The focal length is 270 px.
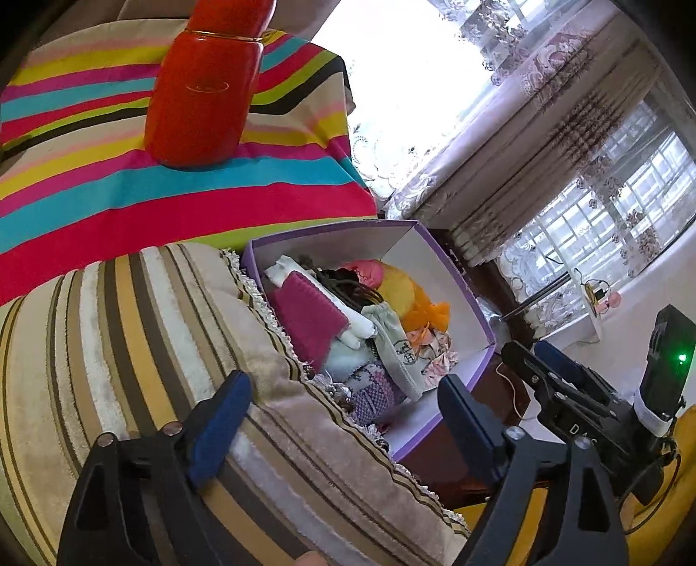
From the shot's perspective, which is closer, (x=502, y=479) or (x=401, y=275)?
(x=502, y=479)

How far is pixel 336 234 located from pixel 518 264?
1.83 metres

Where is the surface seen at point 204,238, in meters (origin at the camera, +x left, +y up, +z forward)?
(0.128, 0.056, 0.220)

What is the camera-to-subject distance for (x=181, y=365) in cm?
10.2

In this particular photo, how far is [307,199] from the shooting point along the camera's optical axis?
1.042 feet

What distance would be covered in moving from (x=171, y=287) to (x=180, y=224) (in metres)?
0.13

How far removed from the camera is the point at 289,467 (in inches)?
3.58

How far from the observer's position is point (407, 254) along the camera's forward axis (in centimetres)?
44.6

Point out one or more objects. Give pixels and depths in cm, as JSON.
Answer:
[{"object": "striped cushion", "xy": [131, 327], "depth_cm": 9.8}]

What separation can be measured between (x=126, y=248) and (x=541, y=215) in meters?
1.90

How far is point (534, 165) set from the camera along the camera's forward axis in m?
1.09

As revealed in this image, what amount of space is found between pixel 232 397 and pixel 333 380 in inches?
6.89

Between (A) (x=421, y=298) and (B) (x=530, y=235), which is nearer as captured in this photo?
(A) (x=421, y=298)

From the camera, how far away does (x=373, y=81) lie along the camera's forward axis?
0.68 metres

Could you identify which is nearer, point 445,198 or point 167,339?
point 167,339

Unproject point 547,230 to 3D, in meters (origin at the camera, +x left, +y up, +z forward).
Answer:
(-1.314, 0.447, 1.335)

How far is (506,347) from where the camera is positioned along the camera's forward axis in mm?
163

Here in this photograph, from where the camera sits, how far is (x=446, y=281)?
1.359ft
